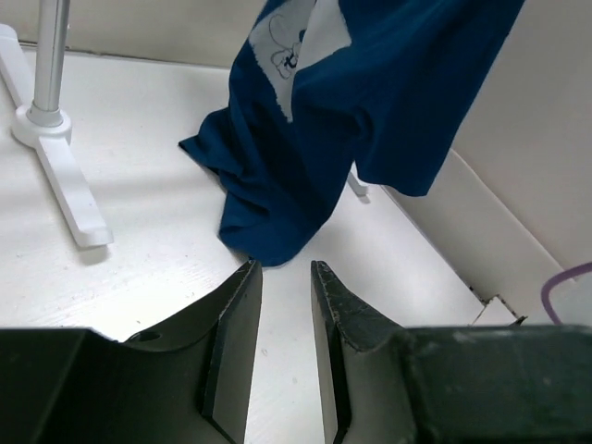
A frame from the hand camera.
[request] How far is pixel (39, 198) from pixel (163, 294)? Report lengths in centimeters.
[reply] 17.1cm
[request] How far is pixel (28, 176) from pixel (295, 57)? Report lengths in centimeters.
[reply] 35.8cm
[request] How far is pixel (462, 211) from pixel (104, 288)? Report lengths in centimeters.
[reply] 67.2cm
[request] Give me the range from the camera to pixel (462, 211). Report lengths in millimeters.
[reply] 754mm
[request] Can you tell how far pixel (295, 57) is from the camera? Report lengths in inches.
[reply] 19.4in
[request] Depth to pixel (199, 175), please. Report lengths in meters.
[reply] 0.536m
